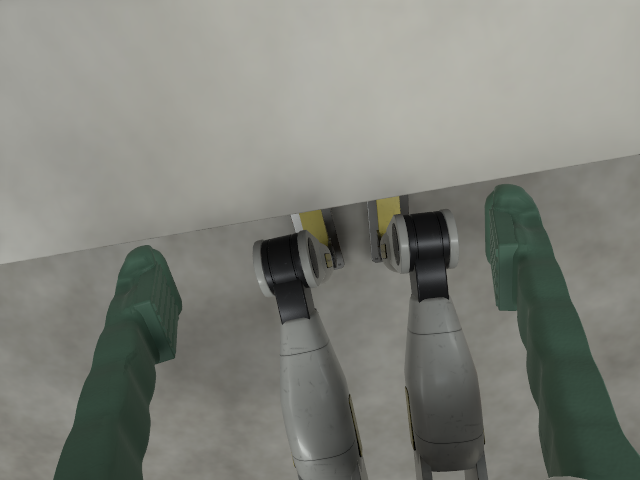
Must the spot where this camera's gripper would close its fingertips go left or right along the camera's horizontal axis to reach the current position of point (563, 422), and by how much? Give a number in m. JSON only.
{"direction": "right", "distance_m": 0.042}

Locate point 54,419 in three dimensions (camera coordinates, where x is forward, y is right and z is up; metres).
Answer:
(1.527, -0.930, -0.629)

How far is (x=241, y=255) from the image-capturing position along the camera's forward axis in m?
1.232

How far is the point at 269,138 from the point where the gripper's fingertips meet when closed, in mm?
189

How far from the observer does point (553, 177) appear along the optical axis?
1.127 metres

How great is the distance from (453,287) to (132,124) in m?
1.108

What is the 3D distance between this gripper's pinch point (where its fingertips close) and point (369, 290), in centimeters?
112.6

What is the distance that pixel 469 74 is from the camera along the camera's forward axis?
1.050 ft

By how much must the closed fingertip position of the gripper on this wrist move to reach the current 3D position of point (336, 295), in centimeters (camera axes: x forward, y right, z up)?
(111.5, 4.7, -16.0)

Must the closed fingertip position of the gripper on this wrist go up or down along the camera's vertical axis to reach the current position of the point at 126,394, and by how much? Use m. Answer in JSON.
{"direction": "down", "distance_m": 0.035}

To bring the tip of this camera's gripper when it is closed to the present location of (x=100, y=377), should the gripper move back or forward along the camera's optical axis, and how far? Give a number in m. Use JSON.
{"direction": "back", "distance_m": 0.063}

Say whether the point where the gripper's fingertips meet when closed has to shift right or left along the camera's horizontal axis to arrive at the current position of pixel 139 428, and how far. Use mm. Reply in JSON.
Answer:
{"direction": "left", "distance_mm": 49}

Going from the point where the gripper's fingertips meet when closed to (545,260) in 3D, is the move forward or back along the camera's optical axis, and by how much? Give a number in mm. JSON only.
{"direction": "back", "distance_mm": 53}

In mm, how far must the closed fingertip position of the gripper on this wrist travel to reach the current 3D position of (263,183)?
194

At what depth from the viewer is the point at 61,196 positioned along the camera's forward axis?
14.31 inches

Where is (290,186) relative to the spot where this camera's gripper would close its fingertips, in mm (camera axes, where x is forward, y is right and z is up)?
(182, -26, 48)

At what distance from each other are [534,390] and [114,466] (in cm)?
9.6

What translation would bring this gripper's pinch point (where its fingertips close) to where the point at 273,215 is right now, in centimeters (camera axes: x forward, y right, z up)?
(19.4, -4.1, 2.5)

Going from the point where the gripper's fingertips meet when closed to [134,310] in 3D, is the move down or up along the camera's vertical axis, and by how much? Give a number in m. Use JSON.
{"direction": "down", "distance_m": 0.019}

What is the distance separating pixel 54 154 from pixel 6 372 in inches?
56.93
